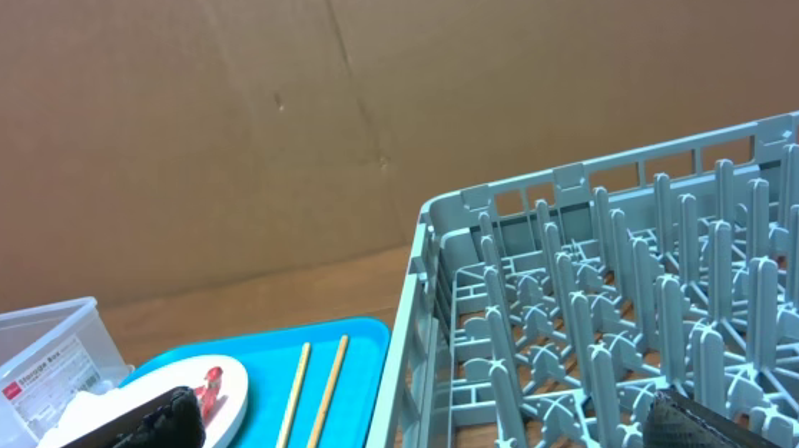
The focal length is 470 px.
Q1. Ignoring left-right and up-down, how far ahead of the fingers along the gripper's pointing direction is the chopstick at (x=305, y=351)? Use a full sentence.
A1. Only counting the approach direction, the chopstick at (x=305, y=351) is forward of the fingertip plane by 30.2 centimetres.

Q2. L/R offset to the chopstick at (x=305, y=351) from the tips? Use a full sentence.
A2. The side offset from the fingertips to the chopstick at (x=305, y=351) works out to 11.7 centimetres left.

